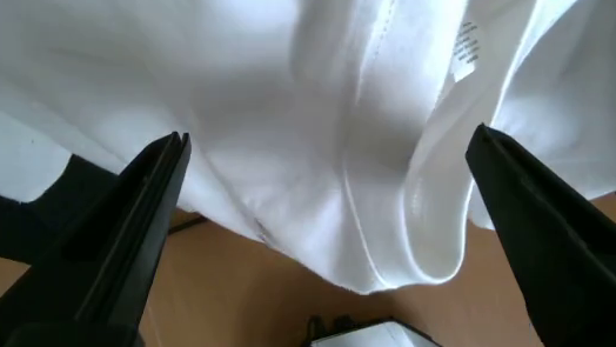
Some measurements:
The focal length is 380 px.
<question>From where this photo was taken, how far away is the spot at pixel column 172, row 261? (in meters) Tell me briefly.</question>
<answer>Somewhere near 1.30 m.</answer>
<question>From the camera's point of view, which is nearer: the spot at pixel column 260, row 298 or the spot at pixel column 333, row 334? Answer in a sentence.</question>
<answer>The spot at pixel column 333, row 334 is closest.</answer>
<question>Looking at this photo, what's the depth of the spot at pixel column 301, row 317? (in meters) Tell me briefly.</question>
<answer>Looks like 1.27 m.</answer>
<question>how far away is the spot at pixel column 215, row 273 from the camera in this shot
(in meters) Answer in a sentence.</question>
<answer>I'd estimate 1.30 m.</answer>
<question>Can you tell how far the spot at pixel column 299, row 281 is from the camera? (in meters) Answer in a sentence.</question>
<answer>It's about 1.30 m away.</answer>
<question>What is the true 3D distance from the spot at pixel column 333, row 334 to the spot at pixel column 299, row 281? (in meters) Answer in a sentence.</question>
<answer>I'd say 0.28 m.</answer>
